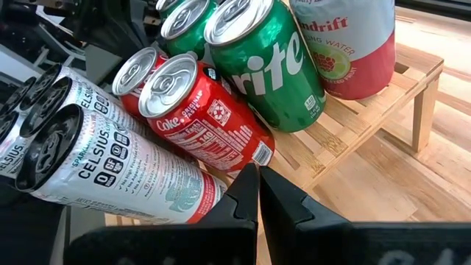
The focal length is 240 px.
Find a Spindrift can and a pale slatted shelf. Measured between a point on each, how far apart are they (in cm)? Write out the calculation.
Spindrift can: at (346, 44), depth ≈ 16.6 cm
Pale slatted shelf: at (353, 126), depth ≈ 21.4 cm
Difference in the image plane ≈ 6.3 cm
Depth difference = 21.4 - 16.6 = 4.8 cm
Straight-line distance = √(difference in the image plane² + depth difference²) = √(6.3² + 4.8²) = 7.9 cm
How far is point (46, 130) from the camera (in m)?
0.14
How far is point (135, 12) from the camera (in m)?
0.26
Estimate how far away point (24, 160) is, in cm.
13.9
